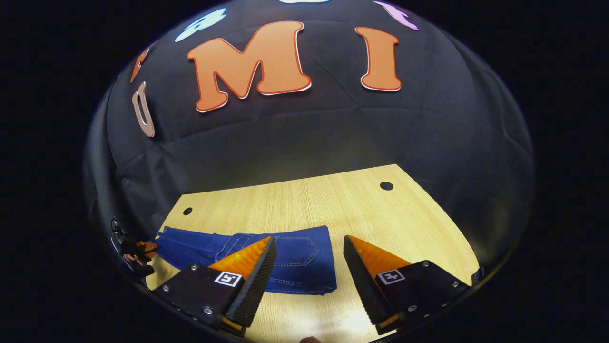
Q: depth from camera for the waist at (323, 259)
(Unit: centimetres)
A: 31.7 centimetres.
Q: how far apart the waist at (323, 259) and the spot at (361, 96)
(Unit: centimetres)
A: 52.3 centimetres.
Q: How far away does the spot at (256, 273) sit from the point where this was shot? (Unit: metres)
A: 0.084 metres.
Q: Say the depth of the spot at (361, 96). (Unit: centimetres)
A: 38.3 centimetres.
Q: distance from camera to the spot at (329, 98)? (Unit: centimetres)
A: 39.4 centimetres.
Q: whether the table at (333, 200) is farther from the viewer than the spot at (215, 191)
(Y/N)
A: N.
